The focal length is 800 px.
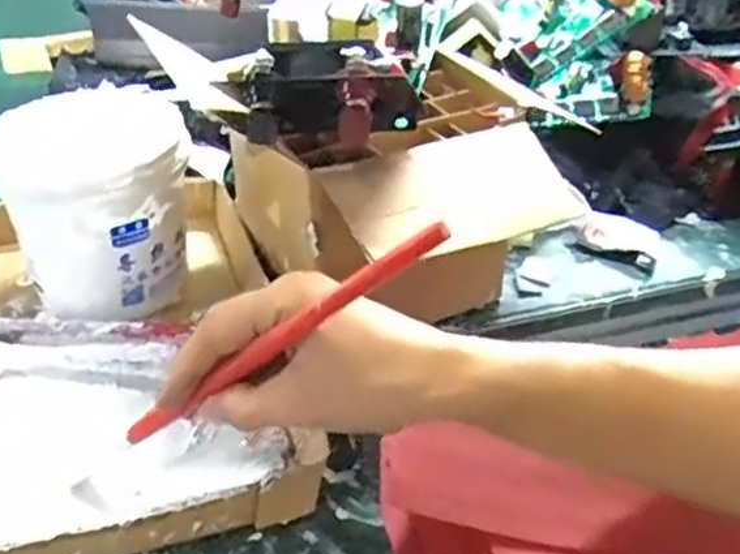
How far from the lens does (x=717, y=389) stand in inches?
13.98

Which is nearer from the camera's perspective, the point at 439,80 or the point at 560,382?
the point at 560,382

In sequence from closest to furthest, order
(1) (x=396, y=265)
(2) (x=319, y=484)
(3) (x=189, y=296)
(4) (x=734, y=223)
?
(1) (x=396, y=265), (2) (x=319, y=484), (3) (x=189, y=296), (4) (x=734, y=223)

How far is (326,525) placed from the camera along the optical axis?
425 mm

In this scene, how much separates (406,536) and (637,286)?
47.5cm

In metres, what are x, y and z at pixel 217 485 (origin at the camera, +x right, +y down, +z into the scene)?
(-0.084, 0.114, 0.441)

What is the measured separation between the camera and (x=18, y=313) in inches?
21.63

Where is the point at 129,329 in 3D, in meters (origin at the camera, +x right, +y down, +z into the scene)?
(-0.150, 0.033, 0.502)

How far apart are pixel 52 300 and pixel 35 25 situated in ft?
1.914

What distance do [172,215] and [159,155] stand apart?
0.047 metres

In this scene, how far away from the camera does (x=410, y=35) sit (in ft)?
1.741

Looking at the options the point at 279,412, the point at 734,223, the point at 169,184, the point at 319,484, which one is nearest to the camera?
the point at 279,412

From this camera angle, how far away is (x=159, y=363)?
1.602 feet

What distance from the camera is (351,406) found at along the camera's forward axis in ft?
1.132

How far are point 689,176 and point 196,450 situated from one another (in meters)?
0.448

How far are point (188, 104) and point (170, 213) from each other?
7.4 cm

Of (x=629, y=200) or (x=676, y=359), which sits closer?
(x=676, y=359)

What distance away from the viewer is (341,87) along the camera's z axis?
0.387 metres

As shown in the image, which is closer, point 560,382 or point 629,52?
point 560,382

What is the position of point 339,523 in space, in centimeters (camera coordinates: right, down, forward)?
(-1.6, 13.0, 42.6)

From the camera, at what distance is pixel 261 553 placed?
1.352 feet

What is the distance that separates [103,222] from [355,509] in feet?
0.752

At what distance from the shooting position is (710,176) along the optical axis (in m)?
0.656
